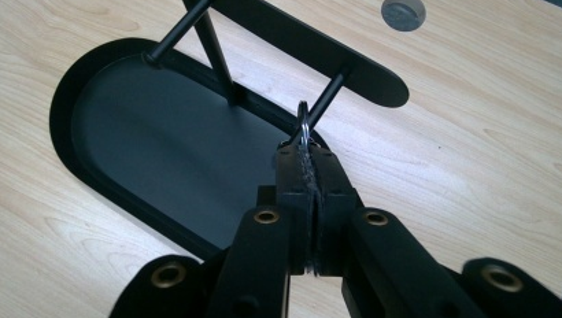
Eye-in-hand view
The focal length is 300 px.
Input: What distance is pixel x=472, y=236 from the camera at? In metres, please.
Output: Depth: 0.290 m.
Input: How far away does the tray seen at x=99, y=99 sit from the point where this was shot? In metres, please.
Output: Around 0.312 m.
Input: Relative to pixel x=251, y=254, how far back does pixel x=469, y=121 sit? In metres, please.
Output: Looks like 0.251 m.
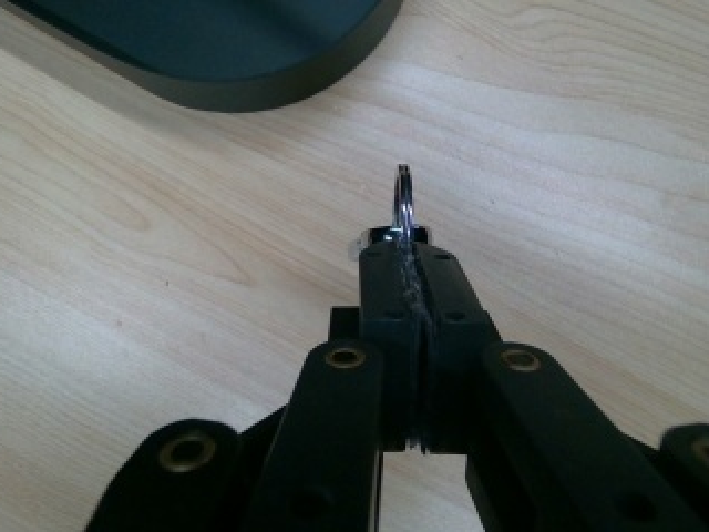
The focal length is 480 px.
Input: What distance is pixel x=379, y=125 from the camera at? In metres, please.
Output: Depth: 0.200 m.
Input: How far away does pixel x=446, y=315 sit from the point where this was shot? In metres, please.
Output: Around 0.080 m.
